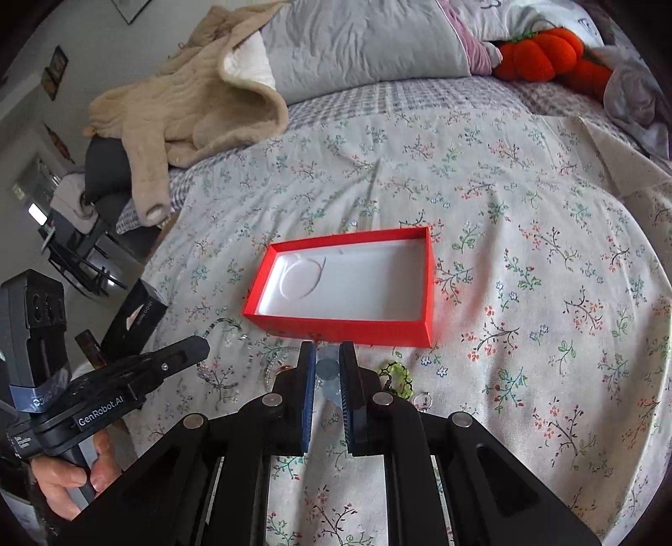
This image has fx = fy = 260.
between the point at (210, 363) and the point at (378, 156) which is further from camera The farther one is the point at (378, 156).
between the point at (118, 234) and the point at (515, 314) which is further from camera The farther one is the point at (118, 234).
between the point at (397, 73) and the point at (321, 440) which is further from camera The farther one is the point at (397, 73).
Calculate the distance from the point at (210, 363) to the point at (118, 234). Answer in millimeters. roughly 1356 millimetres
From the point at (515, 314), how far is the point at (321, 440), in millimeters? Straight line: 215 millimetres.
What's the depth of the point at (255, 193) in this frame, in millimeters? Roughly 508 millimetres.
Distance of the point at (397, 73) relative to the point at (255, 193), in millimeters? It comes to 522 millimetres.
